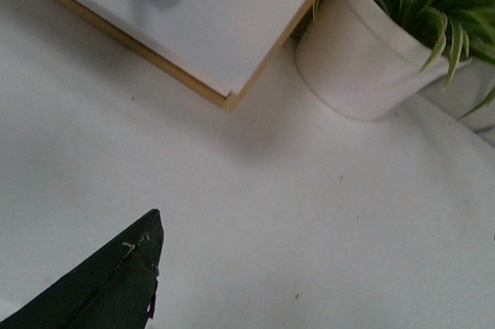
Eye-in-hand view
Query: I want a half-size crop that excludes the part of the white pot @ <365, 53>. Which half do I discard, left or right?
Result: right
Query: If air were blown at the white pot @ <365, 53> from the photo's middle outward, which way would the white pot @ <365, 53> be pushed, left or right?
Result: right
